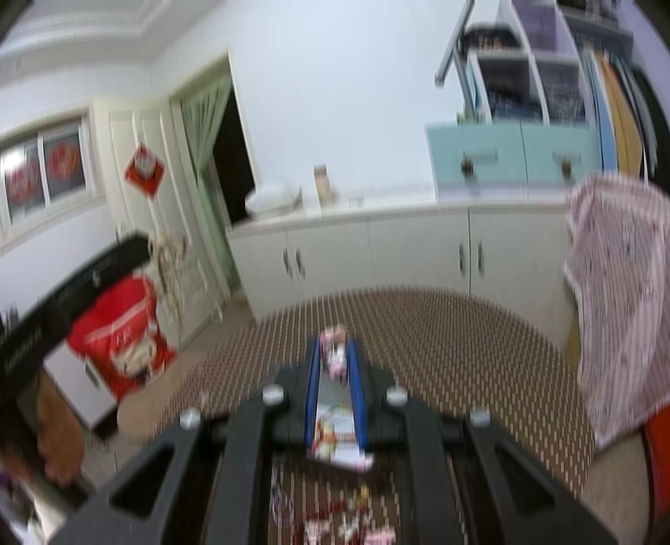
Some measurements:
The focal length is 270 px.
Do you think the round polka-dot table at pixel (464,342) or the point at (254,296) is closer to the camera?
The round polka-dot table at pixel (464,342).

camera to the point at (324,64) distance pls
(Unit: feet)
About 3.9 ft.

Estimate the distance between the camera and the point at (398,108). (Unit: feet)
About 3.8 ft.

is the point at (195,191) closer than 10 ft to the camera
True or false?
True.

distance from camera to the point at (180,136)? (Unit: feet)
About 6.1 ft.

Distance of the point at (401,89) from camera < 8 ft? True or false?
True.

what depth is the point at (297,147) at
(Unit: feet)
About 4.8 ft.

